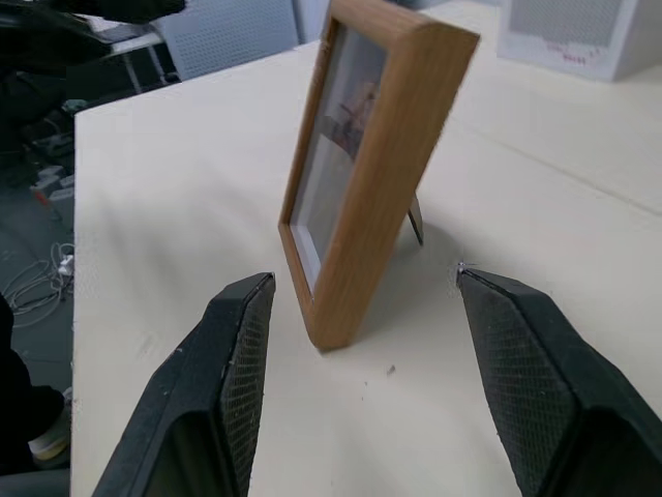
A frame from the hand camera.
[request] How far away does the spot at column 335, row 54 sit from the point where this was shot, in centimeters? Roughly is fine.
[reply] 24 centimeters.
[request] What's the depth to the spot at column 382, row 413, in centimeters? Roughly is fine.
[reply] 19 centimeters.
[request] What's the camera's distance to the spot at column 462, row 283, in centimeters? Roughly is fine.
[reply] 10 centimeters.
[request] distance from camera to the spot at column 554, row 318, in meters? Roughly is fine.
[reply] 0.07 meters.
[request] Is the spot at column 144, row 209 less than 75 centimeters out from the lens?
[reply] Yes.
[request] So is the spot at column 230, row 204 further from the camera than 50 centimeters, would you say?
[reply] No.
